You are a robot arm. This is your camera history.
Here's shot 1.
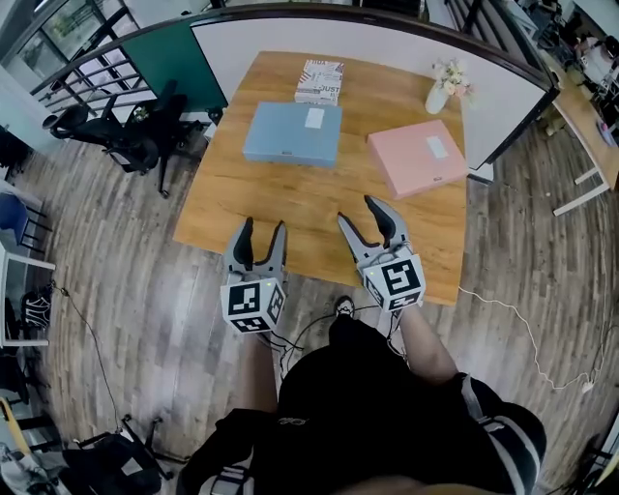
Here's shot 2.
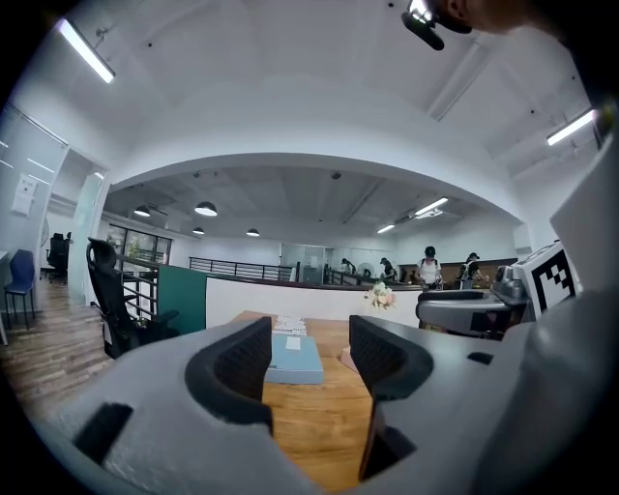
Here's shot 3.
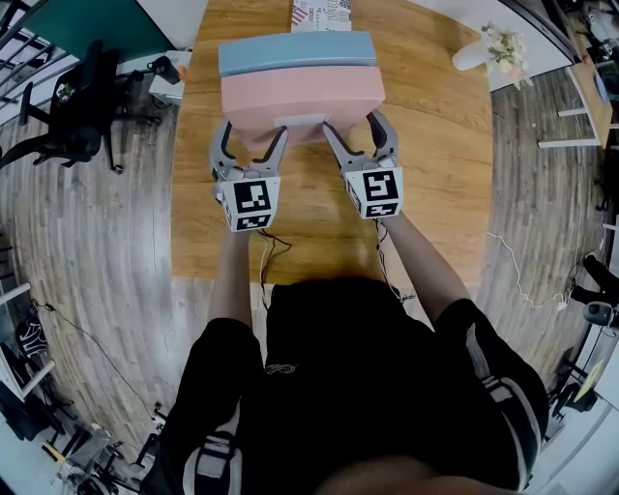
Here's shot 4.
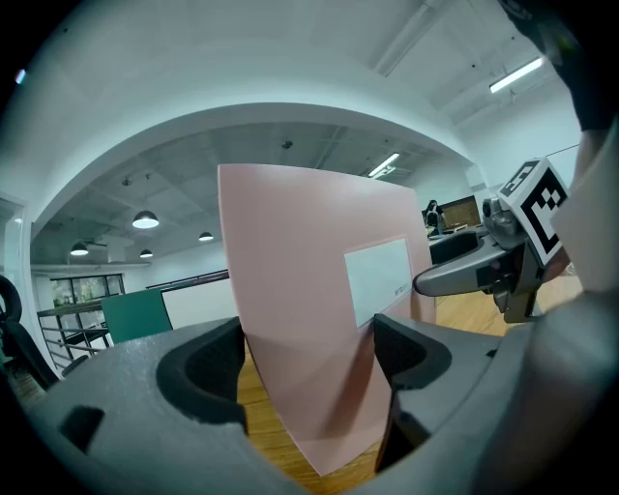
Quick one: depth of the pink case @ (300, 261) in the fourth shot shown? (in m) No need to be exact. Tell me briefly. 0.1 meters or so.
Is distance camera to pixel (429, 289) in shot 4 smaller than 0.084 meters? no
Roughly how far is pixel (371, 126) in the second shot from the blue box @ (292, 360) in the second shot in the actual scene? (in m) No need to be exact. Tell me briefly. Straight line: 2.1 meters.
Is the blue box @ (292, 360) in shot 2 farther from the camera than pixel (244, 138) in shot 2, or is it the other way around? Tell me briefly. Pixel (244, 138) in shot 2, by depth.
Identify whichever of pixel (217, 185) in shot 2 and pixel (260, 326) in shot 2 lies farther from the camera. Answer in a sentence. Pixel (217, 185) in shot 2 is further away.
